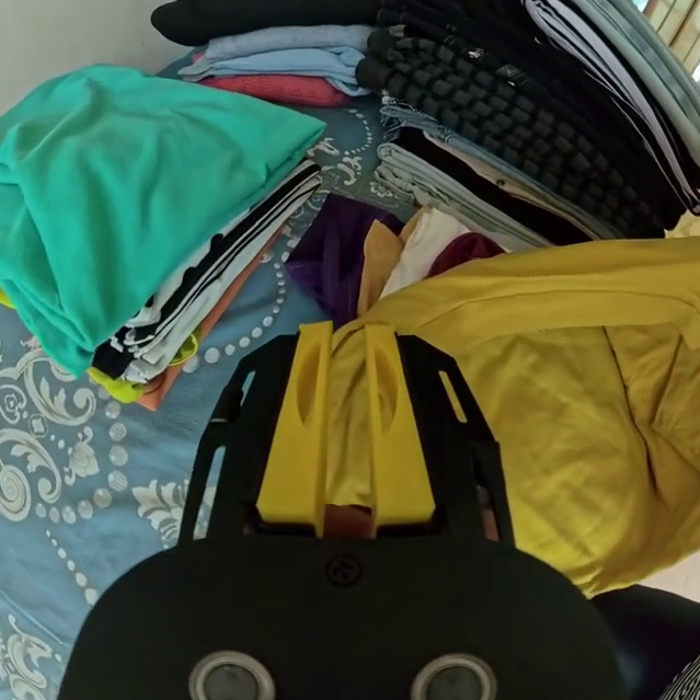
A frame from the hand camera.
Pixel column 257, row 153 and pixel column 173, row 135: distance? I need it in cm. 9.9 centimeters.
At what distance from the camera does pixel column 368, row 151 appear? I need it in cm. 53.8 centimeters.
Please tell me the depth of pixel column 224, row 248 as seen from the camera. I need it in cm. 29.5 centimeters.
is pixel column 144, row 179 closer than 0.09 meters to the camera Nope.
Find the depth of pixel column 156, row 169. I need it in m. 0.205 meters.
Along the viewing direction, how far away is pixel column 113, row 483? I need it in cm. 28.9 centimeters.
